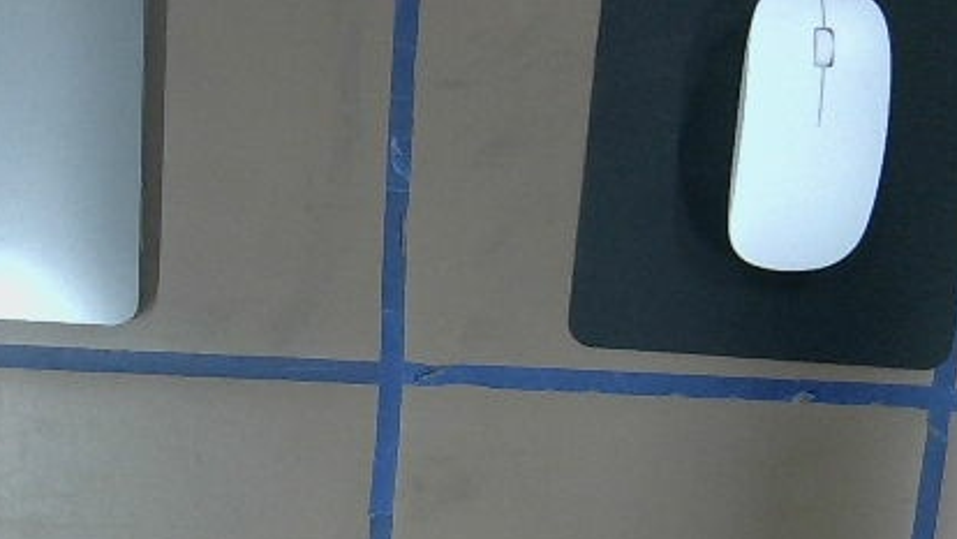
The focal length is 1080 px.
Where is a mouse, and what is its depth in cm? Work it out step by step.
Position in the image: (814, 70)
Endpoints: (739, 120), (886, 136)
Span in pixels = √((886 - 739)² + (136 - 120)²) = 148 px
Real span ≈ 5.9 cm
Distance = focal length · real span / span in pixels = 1080 · 5.9 / 148 = 43.1 cm
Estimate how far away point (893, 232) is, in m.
0.450
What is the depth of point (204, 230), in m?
0.449
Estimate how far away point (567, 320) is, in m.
0.456
